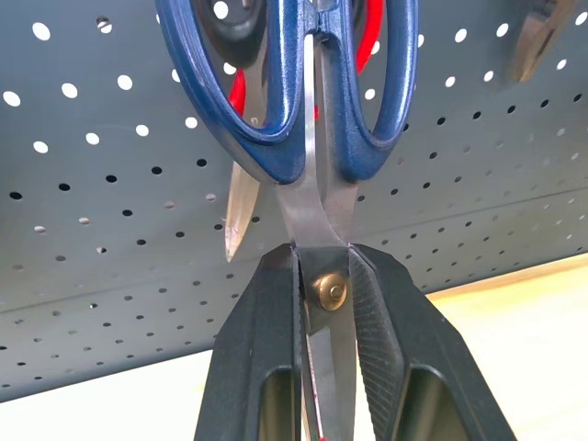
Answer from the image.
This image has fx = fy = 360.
**Question:** The point at (20, 346) is how far from the camera (mm)? Answer in JSON.
**Answer:** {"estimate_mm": 269}

**Question:** Check whether the pivot at (330, 290) lies at a greater depth than the point at (187, 19). Answer in JSON.
**Answer:** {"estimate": true}

**Question:** which is nearer, the point at (316, 213) or the point at (77, 243)
Answer in JSON.
**Answer:** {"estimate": "point at (316, 213)"}

**Question:** Tell me the distance from the viewpoint to the point at (119, 301). (Unit: mm) Answer in JSON.
**Answer:** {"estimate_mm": 259}

**Question:** Can you tell how far the point at (353, 105) is from the camera (mm)? Answer in JSON.
**Answer:** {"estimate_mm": 92}

**Question:** distance camera the point at (286, 271)
(Unit: mm) Answer in JSON.
**Answer:** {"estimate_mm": 87}

